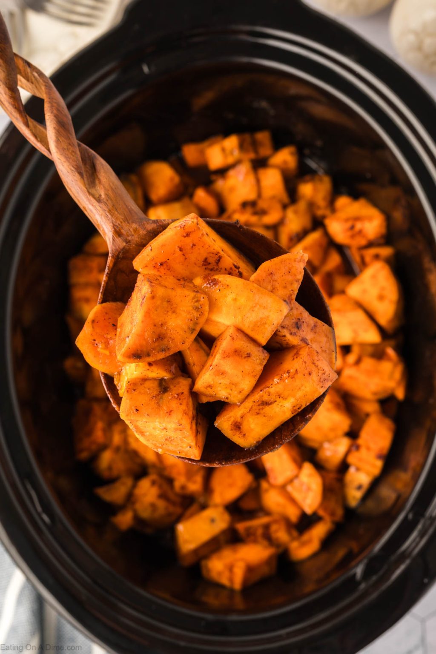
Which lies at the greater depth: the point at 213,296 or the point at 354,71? The point at 354,71.
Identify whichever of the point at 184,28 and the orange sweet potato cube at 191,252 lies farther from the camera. The point at 184,28.
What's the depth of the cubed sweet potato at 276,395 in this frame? Roughly 280 millimeters.
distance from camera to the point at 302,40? Roughly 369 millimeters.
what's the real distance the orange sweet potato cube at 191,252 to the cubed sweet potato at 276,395 Roughly 54 millimeters.
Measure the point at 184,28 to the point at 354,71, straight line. Roughly 74 millimeters.
